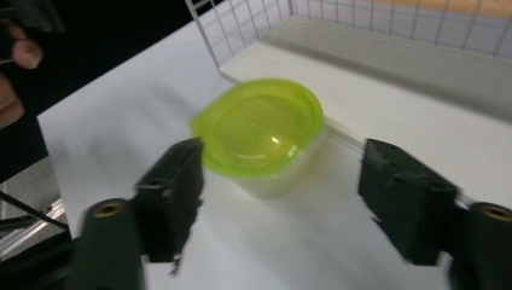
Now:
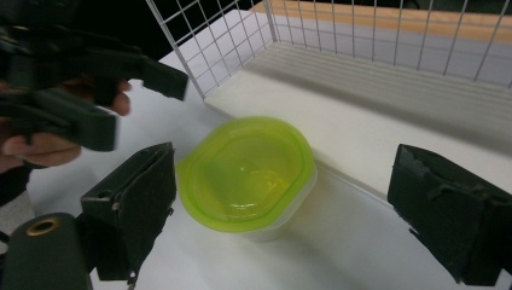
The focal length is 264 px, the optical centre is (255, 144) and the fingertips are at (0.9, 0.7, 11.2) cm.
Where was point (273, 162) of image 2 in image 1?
[283, 120]
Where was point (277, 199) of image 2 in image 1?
[283, 153]
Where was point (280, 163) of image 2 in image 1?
[290, 122]
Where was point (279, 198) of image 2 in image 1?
[286, 152]
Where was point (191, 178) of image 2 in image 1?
[204, 130]
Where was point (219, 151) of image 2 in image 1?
[232, 109]
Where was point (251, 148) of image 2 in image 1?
[263, 107]
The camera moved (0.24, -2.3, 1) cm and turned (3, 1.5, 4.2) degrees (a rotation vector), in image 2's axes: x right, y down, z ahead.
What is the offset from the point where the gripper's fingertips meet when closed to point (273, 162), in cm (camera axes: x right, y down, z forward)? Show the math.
In image 1: (283, 120)
Lens distortion: small
Without the rotation = (283, 120) rotated by (-3, -1.5, -4.2) degrees = (275, 132)
Parallax in y = 132 − 162 = -30 px
Pixels from centre = 132 − 144 = -12 px
Depth = (focal length × move down − pixels from centre × move ahead) / parallax = (264 × (-2.3) − (-12) × 1) / (-30) = (-607.2 − (-12)) / (-30) = -595.2 / (-30) = 19.8 cm
Right of the camera = (x − centre x) × depth / focal length = (273 − 255) × 19.8 / 264 = 1.4 cm
Down from the camera = (y − centre y) × depth / focal length = (162 − 144) × 19.8 / 264 = 1.4 cm
Offset = (right, down, depth) − fingertips = (1.4, 1.4, 19.8) − (0.9, 0.7, 11.2) = (0.5, 0.7, 8.6) cm
Is that point where the fingertips would close? no
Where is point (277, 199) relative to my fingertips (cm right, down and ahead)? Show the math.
In image 1: (283, 153)
Lens distortion: small
Without the rotation = (283, 153) rotated by (-3, -1.5, -4.2) degrees = (277, 165)
Parallax in y = 165 − 199 = -34 px
Pixels from centre = 165 − 144 = 21 px
Depth = (focal length × move down − pixels from centre × move ahead) / parallax = (264 × (-2.3) − 21 × 1) / (-34) = (-607.2 − 21) / (-34) = -628.2 / (-34) = 18.5 cm
Right of the camera = (x − centre x) × depth / focal length = (277 − 255) × 18.5 / 264 = 1.5 cm
Down from the camera = (y − centre y) × depth / focal length = (199 − 144) × 18.5 / 264 = 3.9 cm
Offset = (right, down, depth) − fingertips = (1.5, 3.9, 18.5) − (0.9, 0.7, 11.2) = (0.6, 3.2, 7.3) cm
Is that point where the fingertips would close? no
